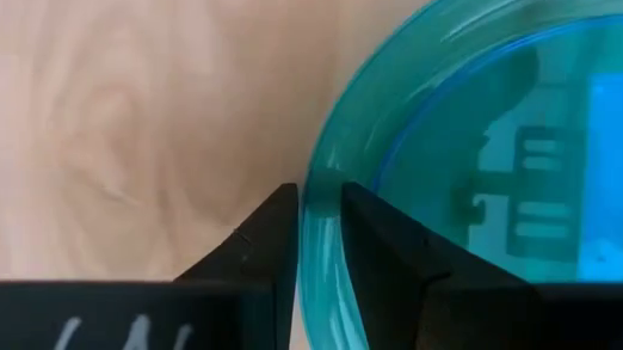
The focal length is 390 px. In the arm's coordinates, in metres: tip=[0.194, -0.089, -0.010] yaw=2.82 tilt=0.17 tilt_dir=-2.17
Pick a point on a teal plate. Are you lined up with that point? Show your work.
Teal plate: pixel (494, 122)
Going straight down, the gripper lands at: (315, 200)
Offset right in the image ~ 0.051 m
Offset up in the image ~ 0.023 m
Image right, in the arm's axes = (cos(yaw), sin(yaw)) = (cos(2.82), sin(2.82)) = (-0.949, 0.316)
Image up, in the arm's axes = (-sin(yaw), cos(yaw)) = (-0.316, -0.949)
Move = offset right * image right + offset up * image up = 0.051 * (-0.949, 0.316) + 0.023 * (-0.316, -0.949) = (-0.056, -0.006) m
Target = tip + move = (0.194, -0.089) + (-0.056, -0.006) = (0.138, -0.095) m
Distance to move = sqrt((-0.056)**2 + (-0.006)**2) = 0.056 m
Lined up (within 0.02 m)? 0.056 >= 0.02, so no
